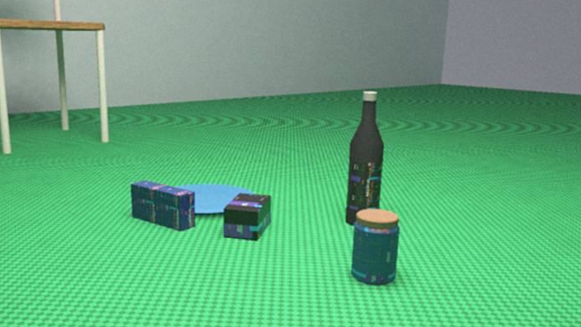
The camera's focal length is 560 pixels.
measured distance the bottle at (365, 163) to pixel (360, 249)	319 mm
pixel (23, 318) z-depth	805 mm
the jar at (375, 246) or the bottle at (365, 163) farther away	the bottle
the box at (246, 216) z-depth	1154 mm
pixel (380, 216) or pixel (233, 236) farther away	pixel (233, 236)
